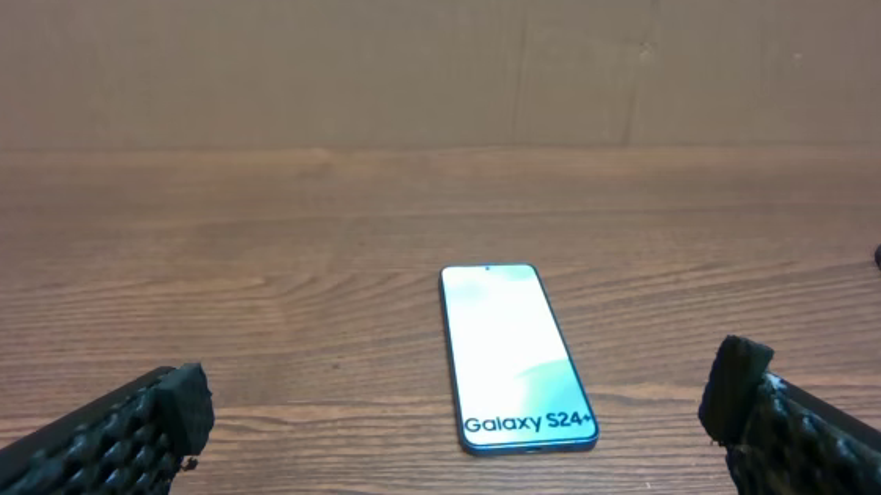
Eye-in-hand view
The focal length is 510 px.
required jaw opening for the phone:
75 mm
